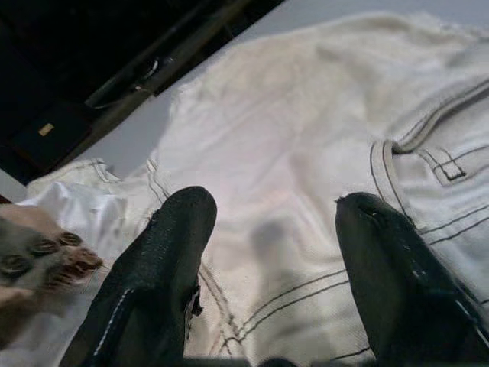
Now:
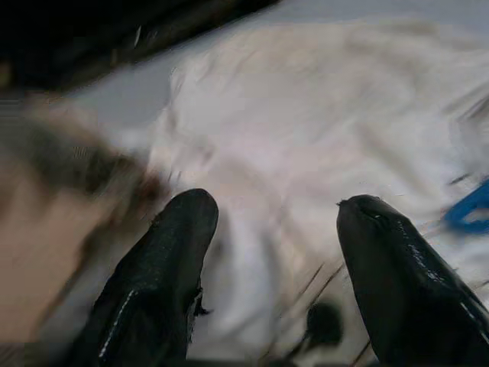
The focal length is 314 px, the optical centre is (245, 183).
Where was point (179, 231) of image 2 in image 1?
on the gripper
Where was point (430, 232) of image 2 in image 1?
hidden
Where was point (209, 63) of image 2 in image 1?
[200, 90]
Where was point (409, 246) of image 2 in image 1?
on the gripper
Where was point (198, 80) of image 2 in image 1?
[188, 110]
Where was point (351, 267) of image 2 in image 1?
on the gripper
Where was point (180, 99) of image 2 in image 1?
[172, 133]
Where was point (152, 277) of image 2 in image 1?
on the gripper
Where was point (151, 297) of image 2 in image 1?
on the gripper
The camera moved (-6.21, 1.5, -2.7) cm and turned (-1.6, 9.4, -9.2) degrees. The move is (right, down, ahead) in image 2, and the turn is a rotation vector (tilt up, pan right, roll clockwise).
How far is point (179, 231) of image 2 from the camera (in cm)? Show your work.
Match in image 1: it moves with the camera, so can't triangulate
Estimated depth ≈ 7.4 cm
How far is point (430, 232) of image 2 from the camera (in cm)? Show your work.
Match in image 1: hidden, so can't triangulate
Estimated depth ≈ 16.5 cm
